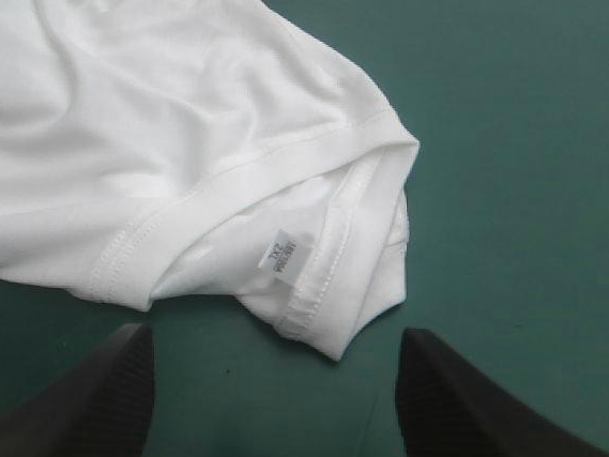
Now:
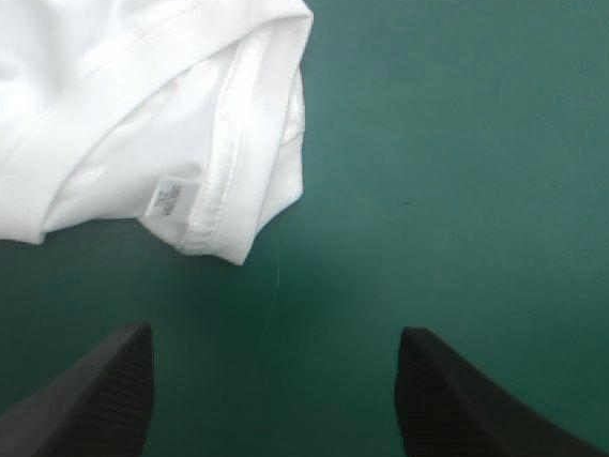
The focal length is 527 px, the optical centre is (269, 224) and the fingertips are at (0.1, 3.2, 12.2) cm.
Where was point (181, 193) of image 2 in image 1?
[294, 253]
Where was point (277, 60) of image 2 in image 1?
[386, 177]
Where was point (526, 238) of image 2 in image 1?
out of view
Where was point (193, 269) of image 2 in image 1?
[286, 359]
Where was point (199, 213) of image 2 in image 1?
[307, 279]
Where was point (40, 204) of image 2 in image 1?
[156, 268]
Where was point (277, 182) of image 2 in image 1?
[380, 281]
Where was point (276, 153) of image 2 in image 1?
[381, 250]
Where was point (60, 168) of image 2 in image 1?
[182, 239]
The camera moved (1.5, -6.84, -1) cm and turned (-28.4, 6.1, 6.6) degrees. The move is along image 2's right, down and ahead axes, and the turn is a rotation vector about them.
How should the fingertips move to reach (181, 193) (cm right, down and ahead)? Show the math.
Same point in image 1: (294, 253)
Lens distortion: small
Without the rotation = (294, 253) rotated by (28.4, -6.1, -6.6) degrees = (223, -24)
Disparity in y = -24 - 193 = -217 px
Pixels from centre = -24 - 224 = -248 px
Depth = (focal length × move down - pixels from centre × move ahead) / disparity = (527 × (-6.84) - (-248) × (-1)) / (-217) = (-3604.68 - 248) / (-217) = -3852.68 / (-217) = 17.8 cm
Right of the camera = (x - centre x) × depth / focal length = (181 - 269) × 17.8 / 527 = -3.0 cm
Down from the camera = (y - centre y) × depth / focal length = (193 - 224) × 17.8 / 527 = -1.0 cm
From the fingertips = (right, down, depth) - fingertips = (-3.0, -1.0, 17.8) - (0.1, 3.2, 12.2) = (-3.1, -4.2, 5.6) cm
Between the fingers? no
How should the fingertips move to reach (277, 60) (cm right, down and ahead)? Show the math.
Same point in image 1: (386, 177)
Lens distortion: small
Without the rotation = (386, 177) rotated by (28.4, -6.1, -6.6) degrees = (320, -134)
Disparity in y = -134 - 60 = -194 px
Pixels from centre = -134 - 224 = -358 px
Depth = (focal length × move down - pixels from centre × move ahead) / disparity = (527 × (-6.84) - (-358) × (-1)) / (-194) = (-3604.68 - 358) / (-194) = -3962.68 / (-194) = 20.4 cm
Right of the camera = (x - centre x) × depth / focal length = (277 - 269) × 20.4 / 527 = 0.3 cm
Down from the camera = (y - centre y) × depth / focal length = (60 - 224) × 20.4 / 527 = -6.3 cm
From the fingertips = (right, down, depth) - fingertips = (0.3, -6.3, 20.4) - (0.1, 3.2, 12.2) = (0.2, -9.5, 8.2) cm
Between the fingers? no
